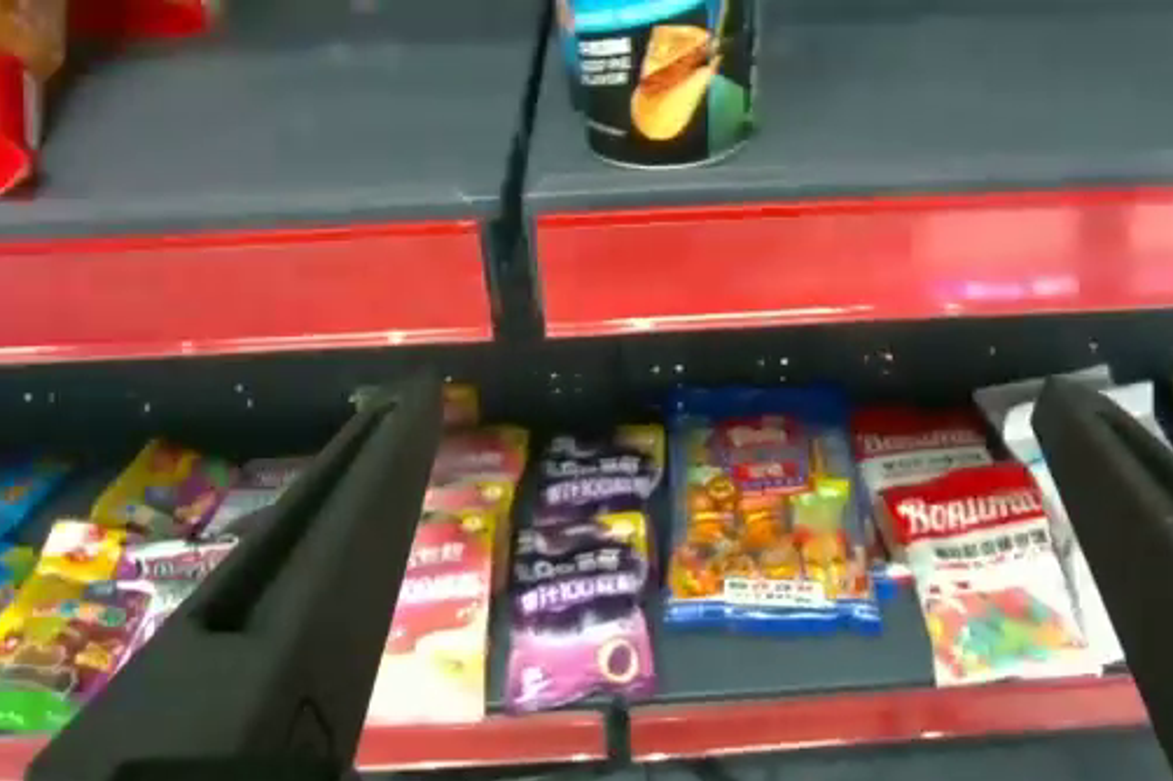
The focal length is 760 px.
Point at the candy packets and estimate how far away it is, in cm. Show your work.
Position in the image: (755, 515)
Edges: (669, 509), (868, 509)
Apparent size = 868 − 669 = 199 px
Actual size ≈ 16.1 cm
Depth = focal length × actual size ÷ apparent size = 760 × 16.1 ÷ 199 = 61.5 cm
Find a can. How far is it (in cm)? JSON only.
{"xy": [657, 85], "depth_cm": 23.8}
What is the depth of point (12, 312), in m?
0.252
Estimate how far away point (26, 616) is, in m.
0.599
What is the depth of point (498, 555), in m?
0.606
